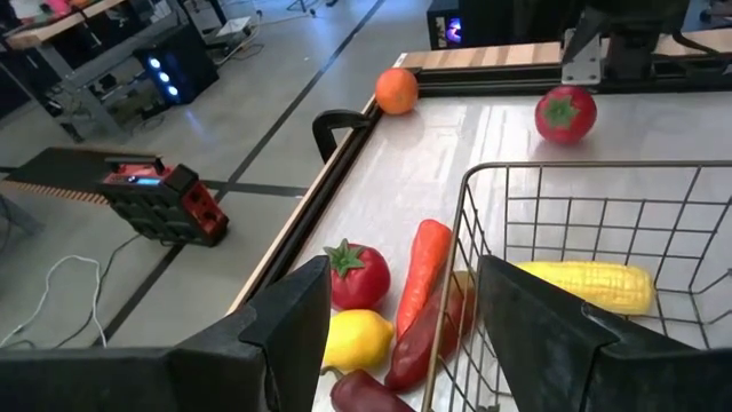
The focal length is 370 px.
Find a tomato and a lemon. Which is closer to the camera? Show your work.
Tomato: at (565, 113), depth ~ 44.1 cm
Lemon: at (359, 335), depth ~ 31.2 cm
Compare the depths: 31.2 < 44.1
Closer: lemon
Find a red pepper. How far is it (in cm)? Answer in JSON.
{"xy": [359, 395], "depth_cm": 28.6}
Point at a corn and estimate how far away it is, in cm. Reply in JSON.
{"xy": [613, 285], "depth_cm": 29.7}
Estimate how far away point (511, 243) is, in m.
0.396
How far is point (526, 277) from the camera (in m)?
0.087
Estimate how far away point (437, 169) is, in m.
0.508
